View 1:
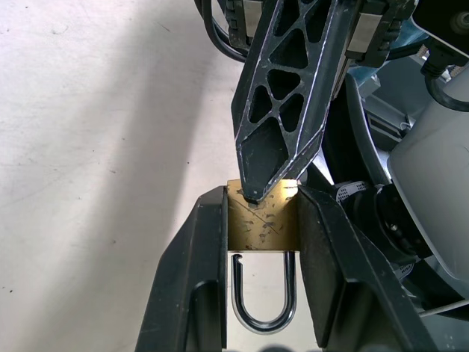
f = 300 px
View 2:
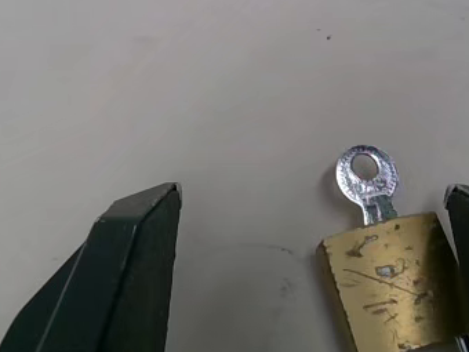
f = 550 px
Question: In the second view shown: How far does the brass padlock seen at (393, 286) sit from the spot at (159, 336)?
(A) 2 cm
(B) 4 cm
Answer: (B)

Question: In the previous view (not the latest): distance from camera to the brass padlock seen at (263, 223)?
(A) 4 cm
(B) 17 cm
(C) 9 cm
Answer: (C)

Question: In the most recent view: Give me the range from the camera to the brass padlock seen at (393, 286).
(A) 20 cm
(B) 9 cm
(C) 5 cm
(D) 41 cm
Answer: (B)

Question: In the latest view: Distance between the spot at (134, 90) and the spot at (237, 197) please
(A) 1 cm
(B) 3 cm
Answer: (B)

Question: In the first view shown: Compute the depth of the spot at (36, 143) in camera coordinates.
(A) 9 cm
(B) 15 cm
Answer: (B)

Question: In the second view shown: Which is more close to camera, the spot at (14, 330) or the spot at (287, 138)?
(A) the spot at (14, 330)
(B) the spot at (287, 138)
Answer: (A)

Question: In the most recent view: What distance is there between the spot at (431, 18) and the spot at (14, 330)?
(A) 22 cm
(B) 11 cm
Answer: (B)

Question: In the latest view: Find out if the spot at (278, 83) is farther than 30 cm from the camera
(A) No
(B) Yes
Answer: (A)

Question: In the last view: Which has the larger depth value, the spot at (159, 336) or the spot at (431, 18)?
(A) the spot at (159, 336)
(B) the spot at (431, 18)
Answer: (B)

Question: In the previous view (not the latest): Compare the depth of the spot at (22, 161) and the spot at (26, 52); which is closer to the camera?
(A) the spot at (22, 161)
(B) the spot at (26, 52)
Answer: (A)

